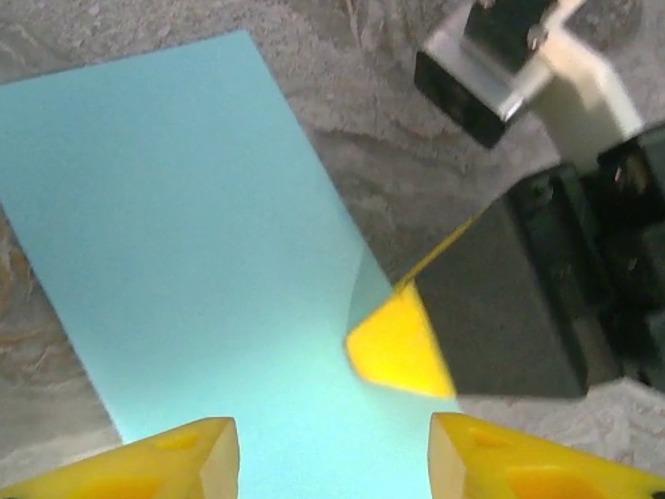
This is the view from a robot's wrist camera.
point [520, 98] distance from lens: 165 mm
camera depth of point [584, 342]: 148 mm
point [74, 338] z distance from camera: 153 mm
